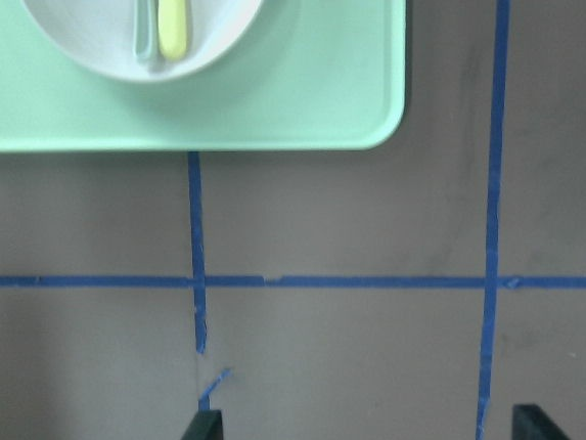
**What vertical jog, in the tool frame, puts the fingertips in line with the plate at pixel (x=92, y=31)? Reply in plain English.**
Nudge it 202mm up.

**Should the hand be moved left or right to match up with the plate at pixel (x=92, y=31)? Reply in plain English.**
Left, as far as I can tell.

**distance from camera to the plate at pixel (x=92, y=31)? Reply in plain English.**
Around 365mm.

